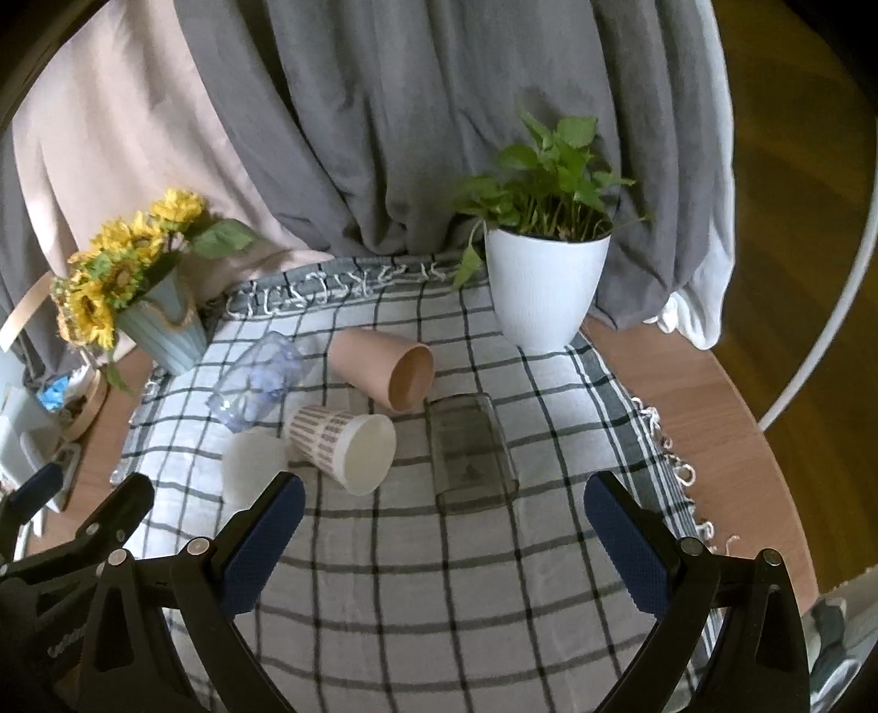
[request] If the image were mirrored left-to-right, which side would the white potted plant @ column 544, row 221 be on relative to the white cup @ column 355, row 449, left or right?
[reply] left
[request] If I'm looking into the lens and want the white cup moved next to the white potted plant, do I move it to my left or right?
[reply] left
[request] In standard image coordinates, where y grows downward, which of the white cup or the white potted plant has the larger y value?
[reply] the white cup
